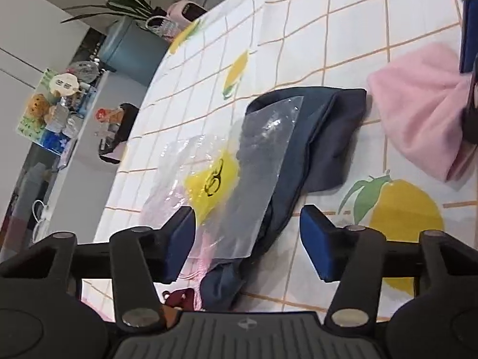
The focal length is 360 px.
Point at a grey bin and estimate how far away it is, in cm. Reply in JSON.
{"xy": [132, 52], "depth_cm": 146.9}
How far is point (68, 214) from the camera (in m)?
1.358
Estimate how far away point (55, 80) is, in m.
1.597
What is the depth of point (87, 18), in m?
1.807
